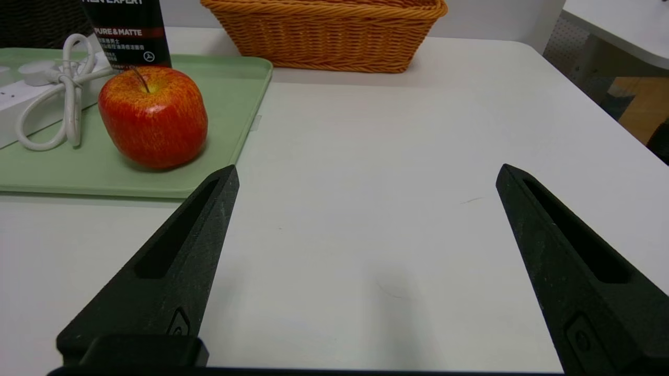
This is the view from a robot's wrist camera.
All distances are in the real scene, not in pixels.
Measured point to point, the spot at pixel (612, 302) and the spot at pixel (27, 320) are 26.7 cm apart.
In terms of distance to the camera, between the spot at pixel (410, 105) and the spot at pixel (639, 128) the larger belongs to the spot at pixel (639, 128).
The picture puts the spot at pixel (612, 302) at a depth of 6.7 cm.
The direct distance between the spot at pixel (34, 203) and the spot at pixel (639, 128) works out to 228.0 cm.
